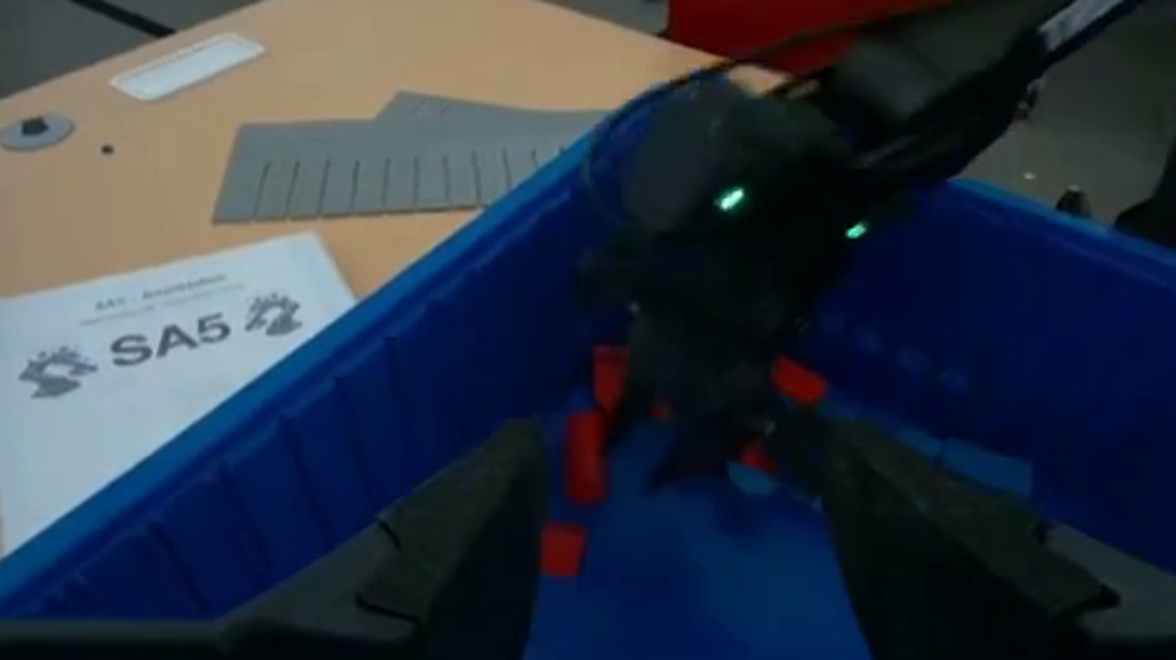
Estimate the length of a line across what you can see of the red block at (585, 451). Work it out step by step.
Physical span ≈ 6.5 cm
Edges: (585, 410), (585, 504)
Span in the image = 504 - 410 = 94 px
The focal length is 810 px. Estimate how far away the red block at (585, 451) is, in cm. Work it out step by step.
Distance from the camera = focal length * physical span / span in the image = 810 * 6.5 / 94 = 56.0 cm
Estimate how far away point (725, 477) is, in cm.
57.4
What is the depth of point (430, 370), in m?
0.43
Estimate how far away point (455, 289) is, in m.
0.43
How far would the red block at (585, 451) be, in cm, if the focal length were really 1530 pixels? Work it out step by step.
Distance from the camera = focal length * physical span / span in the image = 1530 * 6.5 / 94 = 105.8 cm
